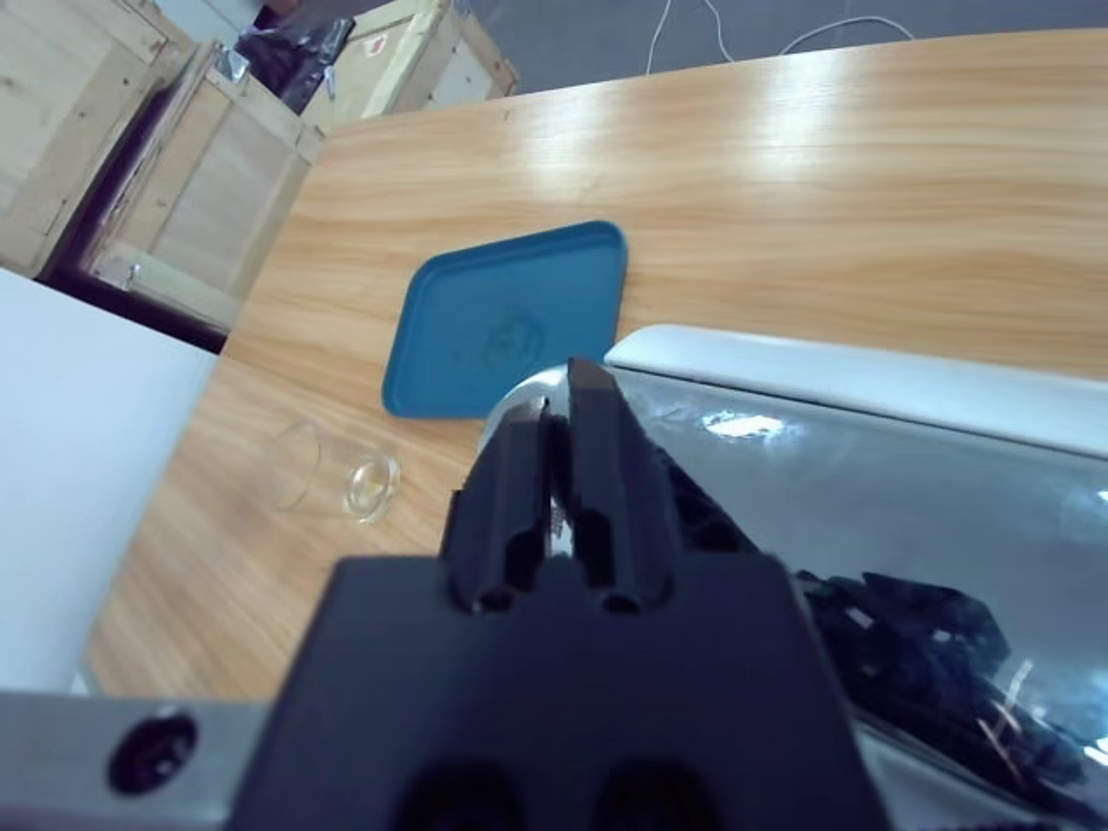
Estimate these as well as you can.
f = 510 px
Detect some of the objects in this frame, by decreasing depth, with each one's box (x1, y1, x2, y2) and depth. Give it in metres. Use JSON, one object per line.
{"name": "wooden crate", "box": [303, 0, 518, 133], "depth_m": 1.029}
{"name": "wooden crate", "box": [80, 45, 322, 332], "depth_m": 0.830}
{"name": "wooden crate", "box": [0, 0, 194, 277], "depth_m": 0.762}
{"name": "white board", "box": [0, 270, 216, 692], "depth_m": 0.635}
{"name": "clear glass cup", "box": [263, 421, 400, 523], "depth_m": 0.493}
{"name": "blue plastic tray", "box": [383, 222, 627, 419], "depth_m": 0.438}

